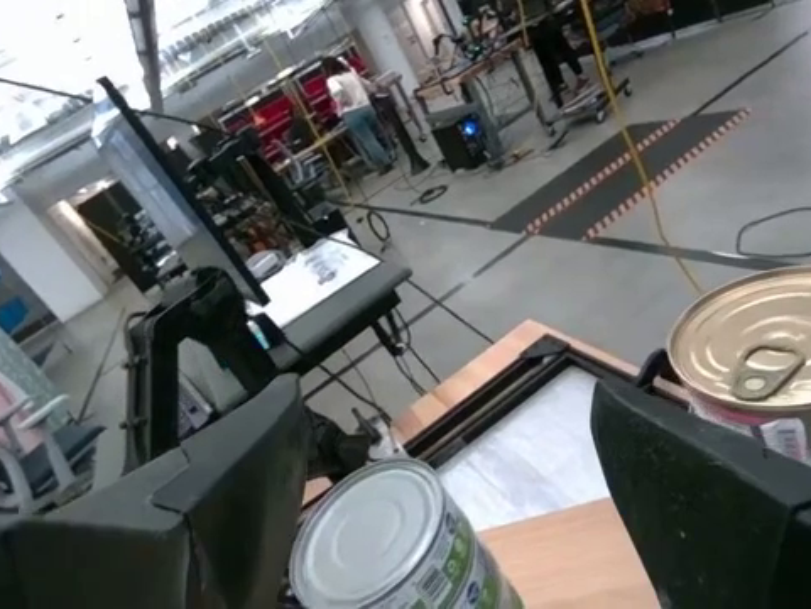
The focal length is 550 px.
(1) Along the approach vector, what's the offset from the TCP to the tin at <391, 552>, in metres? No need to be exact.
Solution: 0.09
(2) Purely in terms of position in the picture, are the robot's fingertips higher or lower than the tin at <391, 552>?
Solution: higher
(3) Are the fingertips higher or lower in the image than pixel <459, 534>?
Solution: higher
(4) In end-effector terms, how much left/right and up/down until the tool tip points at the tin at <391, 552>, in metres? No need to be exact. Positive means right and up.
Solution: -0.02, -0.13
